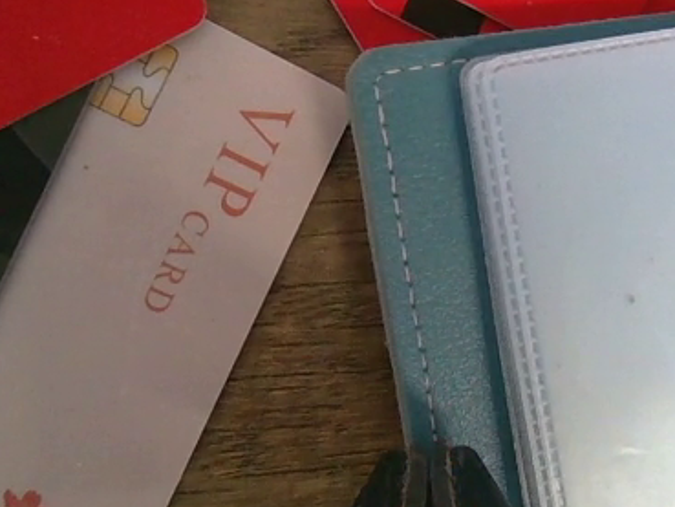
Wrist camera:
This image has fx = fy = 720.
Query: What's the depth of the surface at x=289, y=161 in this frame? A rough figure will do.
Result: Close to 10 cm.
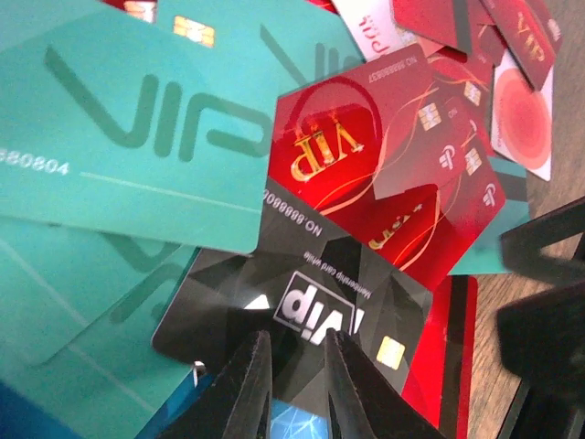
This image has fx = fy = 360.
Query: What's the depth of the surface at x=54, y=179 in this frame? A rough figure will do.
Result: Close to 8 cm.
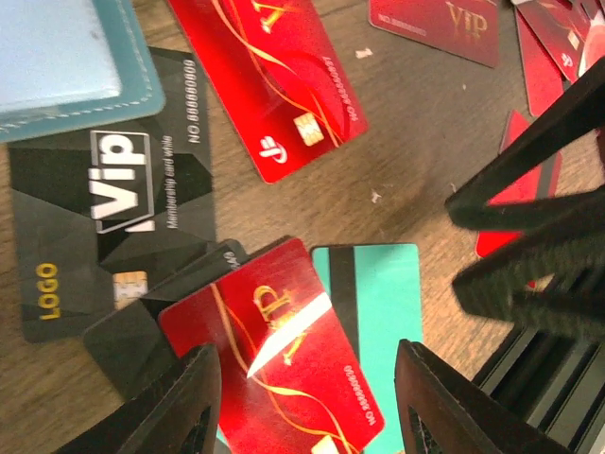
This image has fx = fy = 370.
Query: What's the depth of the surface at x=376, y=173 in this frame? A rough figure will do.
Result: Close to 15 cm.
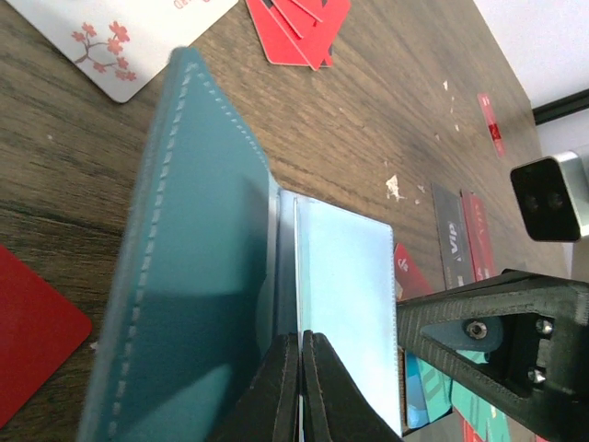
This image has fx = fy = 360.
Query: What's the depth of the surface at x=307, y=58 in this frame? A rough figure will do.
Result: Close to 18 cm.
